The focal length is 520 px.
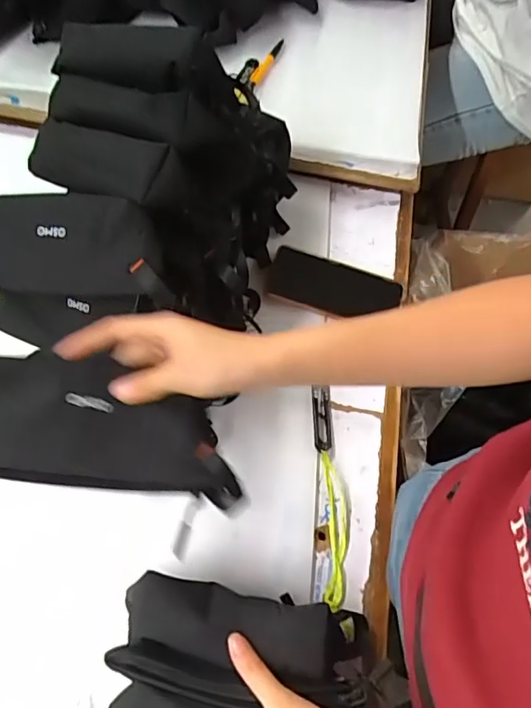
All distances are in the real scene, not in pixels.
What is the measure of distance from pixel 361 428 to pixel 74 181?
38.6 centimetres

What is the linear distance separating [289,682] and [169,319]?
0.284m

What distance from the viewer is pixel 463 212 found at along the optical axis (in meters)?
1.654

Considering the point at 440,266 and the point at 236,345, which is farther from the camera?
the point at 440,266

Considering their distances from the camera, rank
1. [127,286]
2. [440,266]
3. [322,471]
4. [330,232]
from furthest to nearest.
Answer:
[440,266] → [330,232] → [322,471] → [127,286]

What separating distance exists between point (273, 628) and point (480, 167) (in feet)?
4.844

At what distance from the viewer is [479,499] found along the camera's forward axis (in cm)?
30.6

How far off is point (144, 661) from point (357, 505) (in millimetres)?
246

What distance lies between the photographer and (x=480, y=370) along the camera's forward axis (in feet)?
1.235

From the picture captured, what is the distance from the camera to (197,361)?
1.207 ft

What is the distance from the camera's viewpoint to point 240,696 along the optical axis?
0.383 m

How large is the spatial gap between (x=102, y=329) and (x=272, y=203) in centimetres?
32.4

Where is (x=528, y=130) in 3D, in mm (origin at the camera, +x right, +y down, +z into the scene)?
(500, -425, 980)

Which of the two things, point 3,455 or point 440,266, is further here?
point 440,266

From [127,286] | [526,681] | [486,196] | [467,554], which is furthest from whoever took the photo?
[486,196]

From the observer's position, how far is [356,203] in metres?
0.719

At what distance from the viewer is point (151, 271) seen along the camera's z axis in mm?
429

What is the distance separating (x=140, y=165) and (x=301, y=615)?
0.400 meters

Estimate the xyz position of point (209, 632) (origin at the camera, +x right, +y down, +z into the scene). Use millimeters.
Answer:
(-43, 216, 402)

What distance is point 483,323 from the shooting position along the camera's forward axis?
36.8 centimetres

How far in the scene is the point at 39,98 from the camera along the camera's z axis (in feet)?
2.267

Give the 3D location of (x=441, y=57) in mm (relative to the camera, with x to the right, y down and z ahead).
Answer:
(324, -548, 948)

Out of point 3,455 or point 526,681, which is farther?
point 3,455
